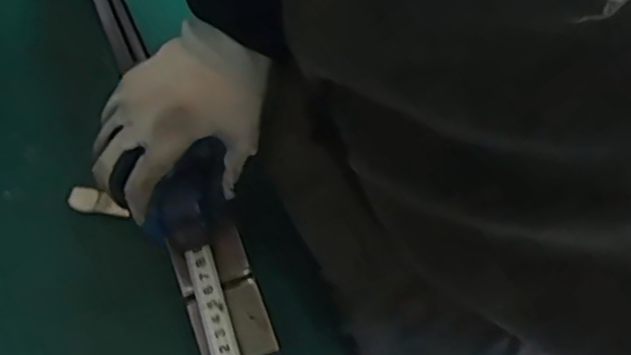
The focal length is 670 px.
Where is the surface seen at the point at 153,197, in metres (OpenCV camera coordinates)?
(-0.095, 0.012, 0.390)

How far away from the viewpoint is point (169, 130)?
1.257 feet

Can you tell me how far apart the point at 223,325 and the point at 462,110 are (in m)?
0.269

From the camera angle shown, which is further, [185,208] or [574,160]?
[185,208]

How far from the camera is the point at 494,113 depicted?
20.2 centimetres

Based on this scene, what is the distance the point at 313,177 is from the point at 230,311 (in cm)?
11.3

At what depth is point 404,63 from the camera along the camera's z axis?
220 millimetres

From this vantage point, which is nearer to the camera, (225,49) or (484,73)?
(484,73)

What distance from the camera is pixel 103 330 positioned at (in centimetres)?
51.1

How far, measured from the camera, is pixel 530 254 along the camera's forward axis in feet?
0.804

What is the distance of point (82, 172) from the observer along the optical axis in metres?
0.540

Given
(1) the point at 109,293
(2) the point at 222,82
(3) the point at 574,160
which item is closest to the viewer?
(3) the point at 574,160

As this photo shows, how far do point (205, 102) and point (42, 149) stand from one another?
231mm

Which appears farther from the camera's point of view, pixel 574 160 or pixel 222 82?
pixel 222 82

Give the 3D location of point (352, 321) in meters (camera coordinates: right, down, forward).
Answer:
(0.024, 0.094, 0.441)

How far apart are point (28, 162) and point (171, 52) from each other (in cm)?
20.8

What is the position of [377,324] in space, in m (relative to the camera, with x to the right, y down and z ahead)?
(0.037, 0.088, 0.407)

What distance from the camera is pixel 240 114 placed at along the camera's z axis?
400 mm

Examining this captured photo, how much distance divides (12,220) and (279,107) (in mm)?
258

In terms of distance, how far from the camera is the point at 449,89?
0.691 ft

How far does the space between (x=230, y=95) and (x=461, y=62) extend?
221mm

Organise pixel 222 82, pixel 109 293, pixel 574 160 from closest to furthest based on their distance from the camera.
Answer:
pixel 574 160 → pixel 222 82 → pixel 109 293

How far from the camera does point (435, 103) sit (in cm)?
22.3
